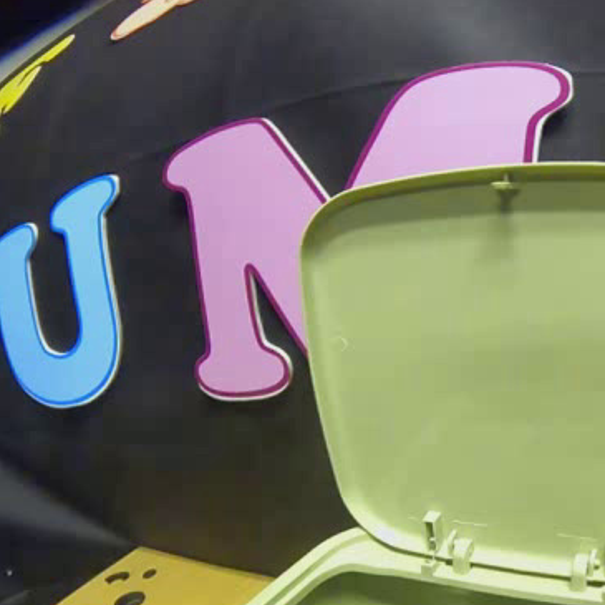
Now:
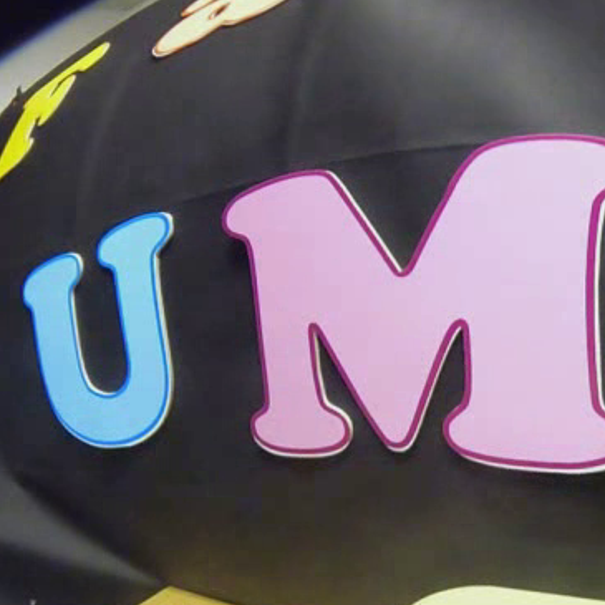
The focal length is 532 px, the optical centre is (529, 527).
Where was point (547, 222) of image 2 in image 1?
[481, 146]
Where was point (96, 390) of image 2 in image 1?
[52, 351]
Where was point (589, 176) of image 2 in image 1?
[523, 98]
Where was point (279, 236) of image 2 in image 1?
[216, 183]
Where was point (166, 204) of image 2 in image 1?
[113, 167]
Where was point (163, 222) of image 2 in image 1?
[110, 184]
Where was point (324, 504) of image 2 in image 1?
[275, 451]
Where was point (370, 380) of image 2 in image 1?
[307, 316]
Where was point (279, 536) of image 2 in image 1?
[235, 488]
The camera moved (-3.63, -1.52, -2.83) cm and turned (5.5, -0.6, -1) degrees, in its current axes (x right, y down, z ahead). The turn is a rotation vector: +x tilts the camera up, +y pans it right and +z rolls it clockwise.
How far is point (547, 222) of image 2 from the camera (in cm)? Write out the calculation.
In image 1: (481, 146)
Lens distortion: too large to triangulate
Estimated depth ≈ 32.0 cm
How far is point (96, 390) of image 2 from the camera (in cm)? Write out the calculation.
In image 1: (52, 351)
Lens distortion: too large to triangulate
Estimated depth ≈ 46.3 cm
